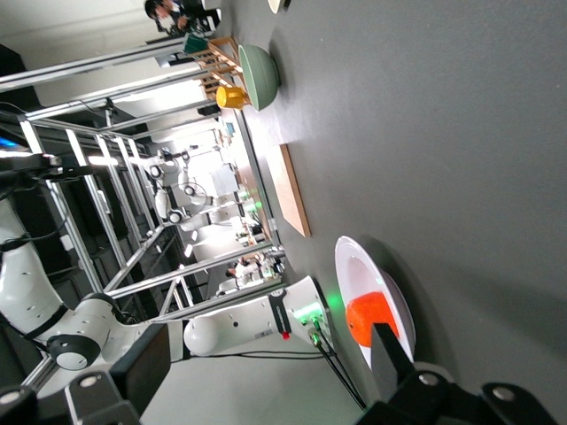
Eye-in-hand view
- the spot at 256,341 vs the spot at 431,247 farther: the spot at 256,341
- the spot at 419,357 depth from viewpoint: 39.9cm
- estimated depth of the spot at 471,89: 20.4cm
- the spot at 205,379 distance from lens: 101.7cm
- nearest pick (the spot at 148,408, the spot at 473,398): the spot at 473,398
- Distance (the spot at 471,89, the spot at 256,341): 103.4cm
